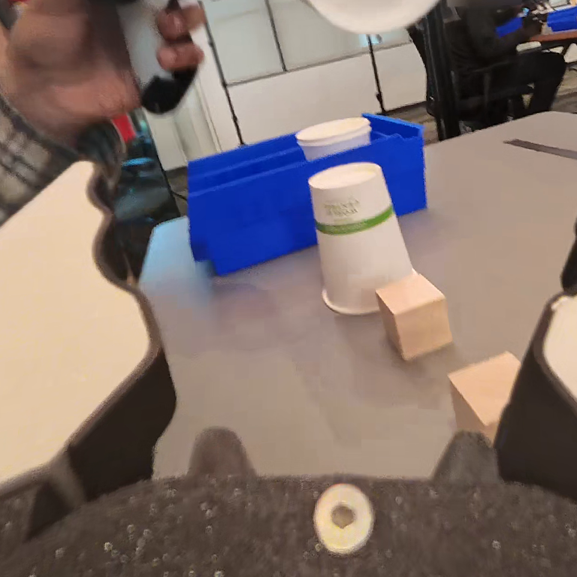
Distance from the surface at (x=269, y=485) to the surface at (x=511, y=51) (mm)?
Approx. 2855mm

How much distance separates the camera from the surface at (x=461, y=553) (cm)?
Approx. 5.2cm

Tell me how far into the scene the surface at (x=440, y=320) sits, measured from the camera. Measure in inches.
Approx. 13.5in

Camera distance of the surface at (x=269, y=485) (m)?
Approx. 0.058m

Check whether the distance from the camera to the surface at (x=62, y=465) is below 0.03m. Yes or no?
No

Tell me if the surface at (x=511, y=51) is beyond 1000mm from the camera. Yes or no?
Yes

